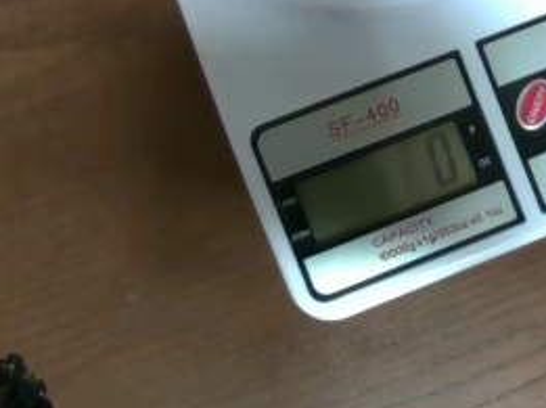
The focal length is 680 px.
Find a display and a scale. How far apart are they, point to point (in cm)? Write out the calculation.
Display: pixel (415, 170), depth ≈ 20.2 cm
Scale: pixel (471, 76), depth ≈ 20.4 cm
Offset across the image ≈ 3.3 cm
Depth offset = 20.4 - 20.2 = 0.2 cm
Total distance = sqrt(offset across the image^2 + depth offset^2) = sqrt(3.3^2 + 0.2^2) = 3.3 cm
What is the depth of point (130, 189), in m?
0.219
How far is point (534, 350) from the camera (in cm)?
21.2
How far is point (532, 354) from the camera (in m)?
0.212
